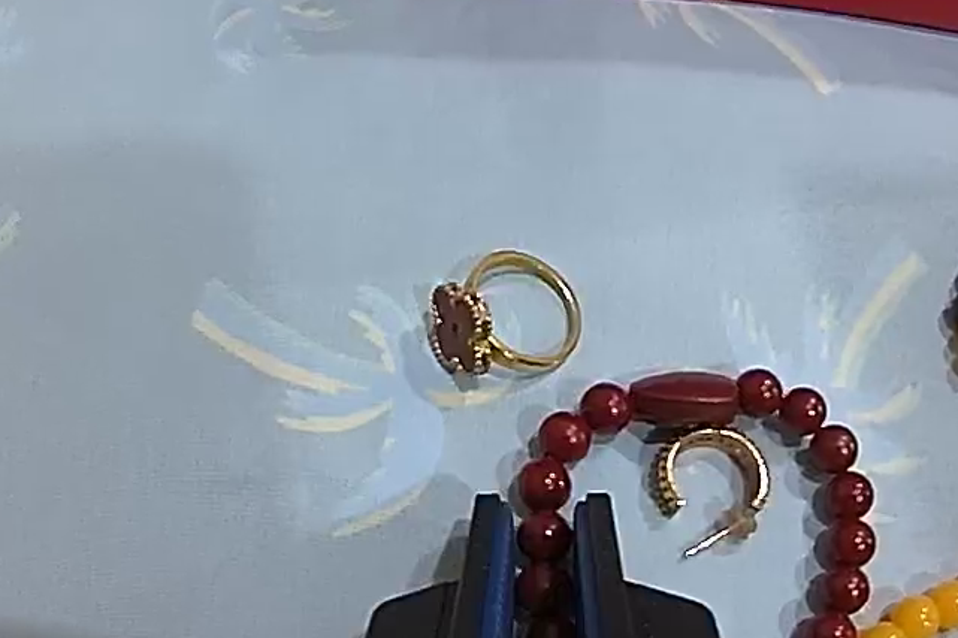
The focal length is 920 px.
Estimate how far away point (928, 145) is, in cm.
18.1
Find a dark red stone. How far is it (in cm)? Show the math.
Position in the image: (676, 399)
Endpoints: (629, 399), (739, 399)
Size in pixels = 739 − 629 = 110 px
Physical size ≈ 1.7 cm
Depth = focal length × physical size / size in pixels = 920 × 1.7 / 110 = 14.2 cm
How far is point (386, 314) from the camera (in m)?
0.144
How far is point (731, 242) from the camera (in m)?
0.161
